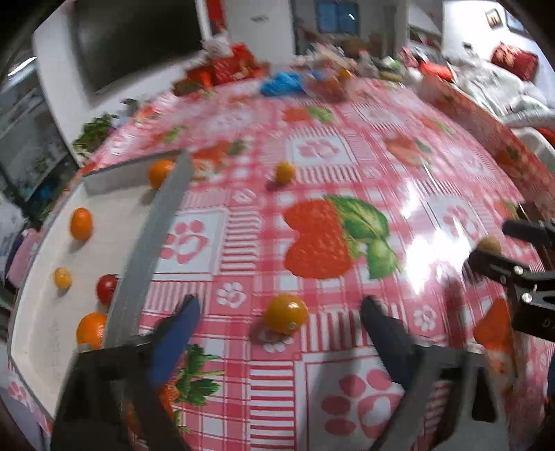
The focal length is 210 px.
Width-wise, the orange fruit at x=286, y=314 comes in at 21 mm.
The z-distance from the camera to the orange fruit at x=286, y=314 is 103 mm.
